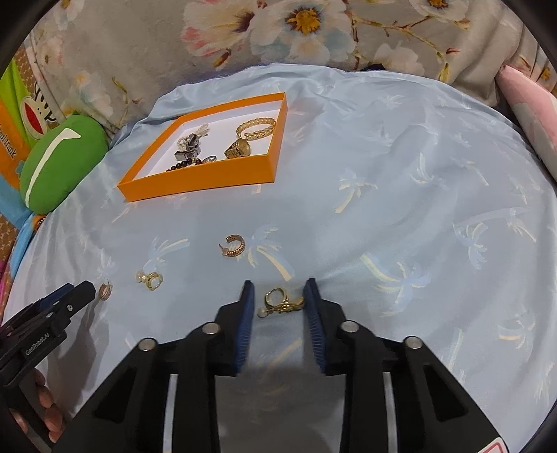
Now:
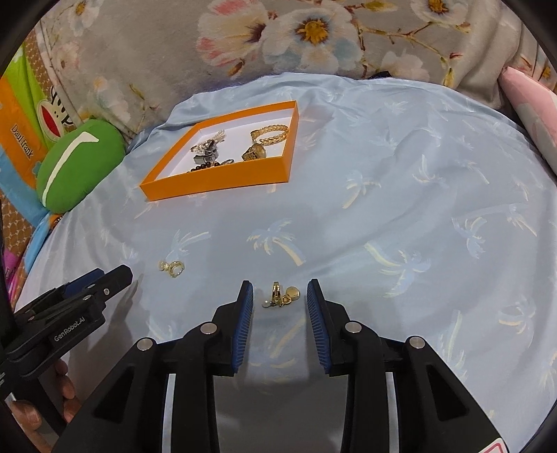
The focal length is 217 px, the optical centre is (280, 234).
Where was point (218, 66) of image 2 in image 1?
[203, 57]
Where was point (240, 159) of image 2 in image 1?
[223, 156]
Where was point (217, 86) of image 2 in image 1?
[202, 78]
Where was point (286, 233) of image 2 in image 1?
[272, 241]
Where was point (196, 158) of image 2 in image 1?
[177, 154]
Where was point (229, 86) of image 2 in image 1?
[214, 77]
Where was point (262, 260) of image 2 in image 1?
[245, 273]
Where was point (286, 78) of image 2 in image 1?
[274, 69]
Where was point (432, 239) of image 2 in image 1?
[432, 248]
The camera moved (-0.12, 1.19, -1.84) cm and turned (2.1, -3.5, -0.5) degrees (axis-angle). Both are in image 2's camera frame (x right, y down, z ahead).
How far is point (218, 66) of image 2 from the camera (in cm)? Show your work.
Match in image 1: (203, 57)
Lens distortion: too large to triangulate
Depth by eye ~ 38.2 cm
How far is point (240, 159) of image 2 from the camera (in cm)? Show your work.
Match in image 1: (223, 156)
Lens distortion: too large to triangulate
Depth by eye ~ 28.2 cm
